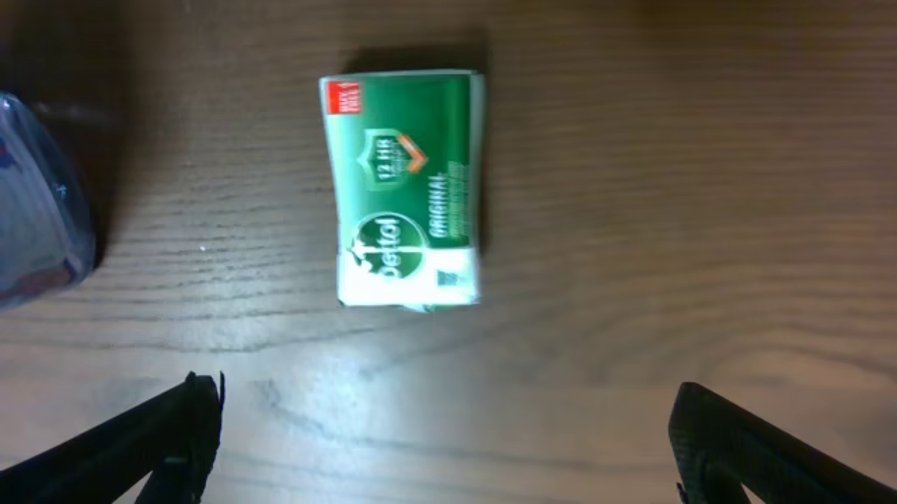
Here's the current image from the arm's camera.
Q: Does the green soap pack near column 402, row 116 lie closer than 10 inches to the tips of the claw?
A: yes
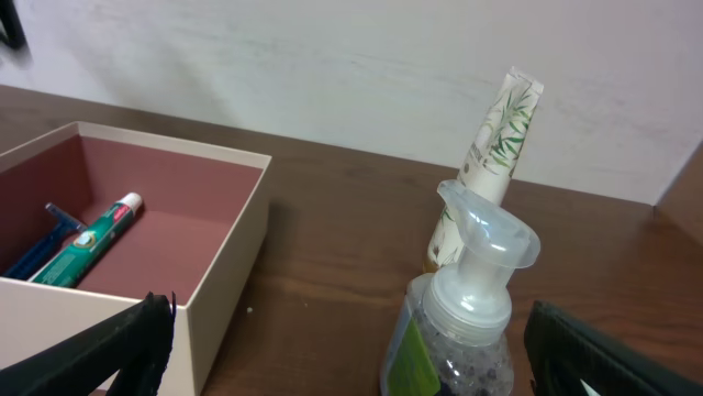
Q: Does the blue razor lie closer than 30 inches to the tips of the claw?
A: yes
